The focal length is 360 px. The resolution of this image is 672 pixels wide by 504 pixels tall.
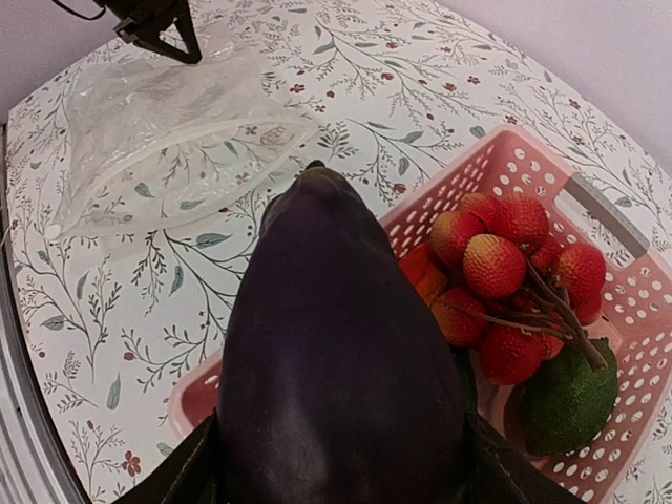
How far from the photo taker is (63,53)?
1.464 ft

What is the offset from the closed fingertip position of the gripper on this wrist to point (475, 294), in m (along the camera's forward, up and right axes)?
(0.105, 0.026, 0.079)

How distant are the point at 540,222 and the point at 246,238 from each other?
219 mm

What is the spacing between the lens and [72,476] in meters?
0.195

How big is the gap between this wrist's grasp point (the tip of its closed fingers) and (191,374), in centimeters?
10.0

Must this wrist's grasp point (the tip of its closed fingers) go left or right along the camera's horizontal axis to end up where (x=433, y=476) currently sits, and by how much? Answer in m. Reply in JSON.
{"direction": "right", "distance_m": 0.021}

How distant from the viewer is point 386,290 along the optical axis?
0.307 ft

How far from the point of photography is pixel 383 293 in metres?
0.092

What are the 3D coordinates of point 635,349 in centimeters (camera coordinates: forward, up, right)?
(20.8, -7.9, 23.6)

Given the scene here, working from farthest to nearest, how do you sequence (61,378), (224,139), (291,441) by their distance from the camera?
(224,139) → (61,378) → (291,441)

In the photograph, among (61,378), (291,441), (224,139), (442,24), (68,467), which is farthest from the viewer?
(442,24)

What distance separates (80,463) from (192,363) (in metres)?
0.139

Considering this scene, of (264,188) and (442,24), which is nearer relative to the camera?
(264,188)

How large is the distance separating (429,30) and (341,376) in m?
0.514

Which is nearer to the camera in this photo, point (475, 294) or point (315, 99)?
point (475, 294)

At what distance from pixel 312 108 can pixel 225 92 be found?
0.111m

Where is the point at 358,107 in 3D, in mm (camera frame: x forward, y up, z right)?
(356, 150, 22)

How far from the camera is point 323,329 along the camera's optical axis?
0.081 meters

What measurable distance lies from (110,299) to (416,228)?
255 mm

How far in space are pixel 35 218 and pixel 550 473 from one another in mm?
541

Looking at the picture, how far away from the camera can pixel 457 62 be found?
0.399m

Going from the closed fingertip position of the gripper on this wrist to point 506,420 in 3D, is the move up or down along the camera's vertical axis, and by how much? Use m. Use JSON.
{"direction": "down", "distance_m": 0.070}

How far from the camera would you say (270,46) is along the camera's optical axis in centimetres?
41.7

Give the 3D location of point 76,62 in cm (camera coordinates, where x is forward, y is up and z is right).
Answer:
(45.4, 33.2, -46.3)

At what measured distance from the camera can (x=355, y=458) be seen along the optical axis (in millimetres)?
67

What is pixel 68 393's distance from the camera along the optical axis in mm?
226

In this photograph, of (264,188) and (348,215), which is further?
(264,188)
